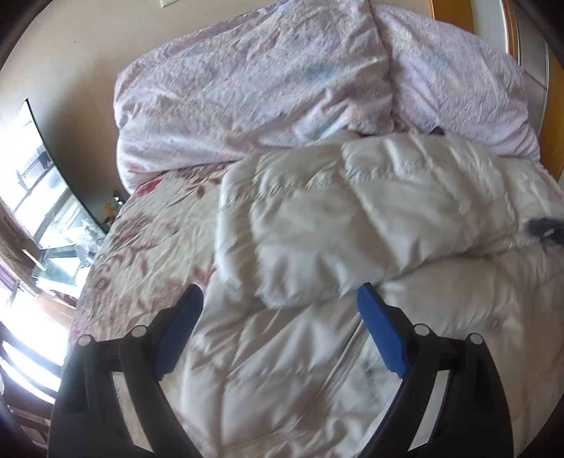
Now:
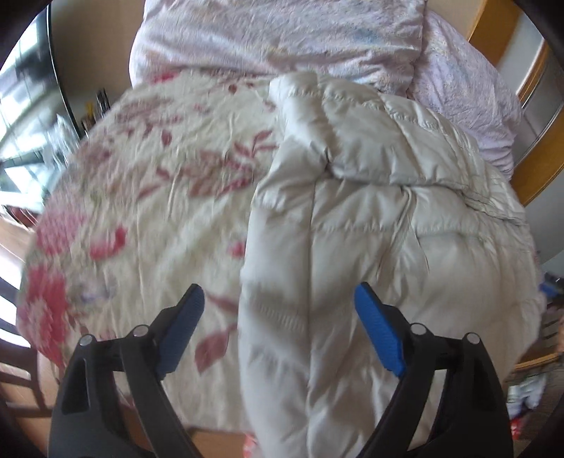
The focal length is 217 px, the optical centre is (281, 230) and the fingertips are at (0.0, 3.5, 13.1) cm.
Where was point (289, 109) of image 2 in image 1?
[218, 230]
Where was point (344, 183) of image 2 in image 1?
[279, 312]
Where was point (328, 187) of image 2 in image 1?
[256, 323]
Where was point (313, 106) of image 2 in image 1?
[236, 221]
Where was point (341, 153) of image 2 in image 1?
[262, 284]
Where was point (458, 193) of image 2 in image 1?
[463, 255]
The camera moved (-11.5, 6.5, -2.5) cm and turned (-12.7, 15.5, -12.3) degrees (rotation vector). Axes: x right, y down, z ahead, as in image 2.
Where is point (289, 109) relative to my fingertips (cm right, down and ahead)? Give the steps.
Match in image 1: (218, 230)
Lens distortion: large, but it has little effect on this depth
Corrected for the turn = (218, 230) rotated by (12.7, -15.5, 12.3) degrees = (151, 155)
Disparity in x = 151 - 289 = -138 px
Pixels from centre = 151 - 281 = -130 px
Depth = (focal length * move right - pixels from centre * move ahead) / disparity = (217 * (-11.5) - (-130) * (-2.5)) / (-138) = (-2495.5 - 325) / (-138) = -2820.5 / (-138) = 20.4 cm
Right of the camera: about 0.9 cm
Down from the camera: about -12.8 cm
From the fingertips = (right, down, depth) - fingertips = (0.9, -12.8, 20.4) - (0.0, 3.5, 13.1) = (0.9, -16.3, 7.3) cm
Is that point where the fingertips would close? no
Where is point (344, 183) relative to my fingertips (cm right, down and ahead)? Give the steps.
Match in image 1: (279, 312)
Lens distortion: small
Corrected for the turn = (279, 312) rotated by (12.7, -15.5, 12.3) degrees = (208, 255)
Disparity in x = 208 - 344 = -136 px
Pixels from centre = 208 - 281 = -73 px
Depth = (focal length * move right - pixels from centre * move ahead) / disparity = (217 * (-11.5) - (-73) * (-2.5)) / (-136) = (-2495.5 - 182.5) / (-136) = -2678 / (-136) = 19.7 cm
Right of the camera: about 6.1 cm
Down from the camera: about -4.5 cm
From the fingertips = (right, down, depth) - fingertips = (6.1, -4.5, 19.7) - (0.0, 3.5, 13.1) = (6.1, -8.0, 6.6) cm
Is that point where the fingertips would close? no
